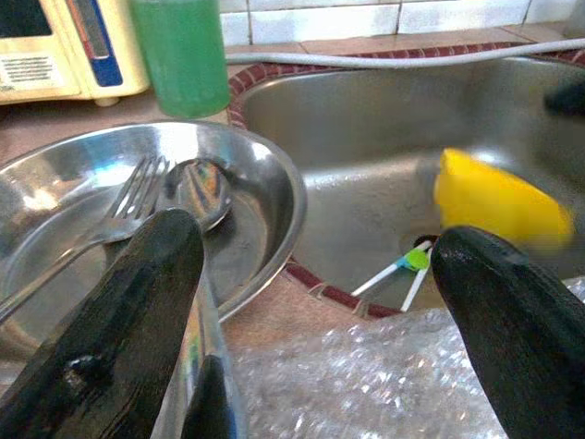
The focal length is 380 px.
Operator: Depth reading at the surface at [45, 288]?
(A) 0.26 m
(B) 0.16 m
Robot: B
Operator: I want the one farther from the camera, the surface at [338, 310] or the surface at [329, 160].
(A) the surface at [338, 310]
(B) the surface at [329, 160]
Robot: B
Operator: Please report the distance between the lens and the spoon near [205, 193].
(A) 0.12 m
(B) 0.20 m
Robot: B
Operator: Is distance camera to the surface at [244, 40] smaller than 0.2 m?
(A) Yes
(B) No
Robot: B
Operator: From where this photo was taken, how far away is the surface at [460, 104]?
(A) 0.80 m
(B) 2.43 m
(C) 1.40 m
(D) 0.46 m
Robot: D
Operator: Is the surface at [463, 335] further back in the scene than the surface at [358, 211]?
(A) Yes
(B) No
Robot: B
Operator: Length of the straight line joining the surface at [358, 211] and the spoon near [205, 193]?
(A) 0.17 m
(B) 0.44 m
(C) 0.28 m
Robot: C
